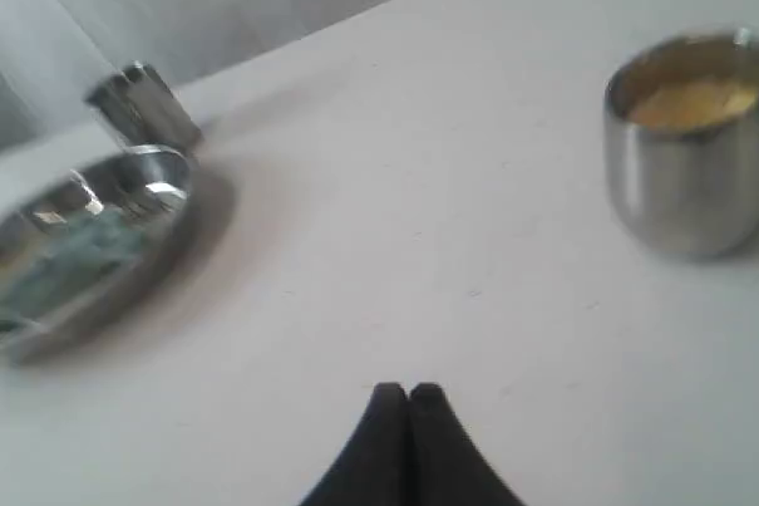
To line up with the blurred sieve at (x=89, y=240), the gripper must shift left.
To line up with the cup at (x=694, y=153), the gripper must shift right.
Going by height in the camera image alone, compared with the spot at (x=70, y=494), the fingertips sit higher.
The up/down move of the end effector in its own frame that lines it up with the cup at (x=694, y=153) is 2.7 centimetres up.
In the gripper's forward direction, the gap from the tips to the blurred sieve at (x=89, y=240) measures 35.9 centimetres.
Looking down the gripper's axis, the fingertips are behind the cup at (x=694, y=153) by 13.9 centimetres.
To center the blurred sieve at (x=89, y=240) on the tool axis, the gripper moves 24.3 centimetres to the left and 8.1 centimetres down.
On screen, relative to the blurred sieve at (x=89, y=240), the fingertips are lower.
